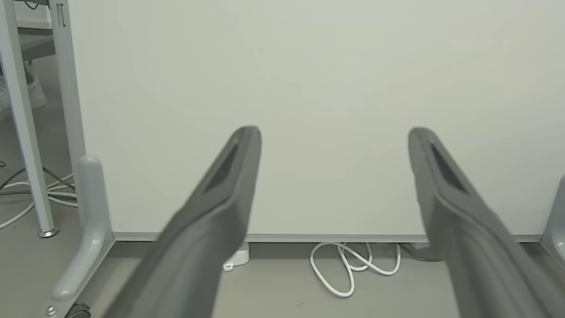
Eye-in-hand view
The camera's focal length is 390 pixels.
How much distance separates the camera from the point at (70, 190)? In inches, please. 45.6
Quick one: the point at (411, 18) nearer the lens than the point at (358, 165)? yes
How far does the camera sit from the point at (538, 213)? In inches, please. 31.4
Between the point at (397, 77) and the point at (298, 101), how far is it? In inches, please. 7.3
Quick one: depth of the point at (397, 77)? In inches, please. 26.5
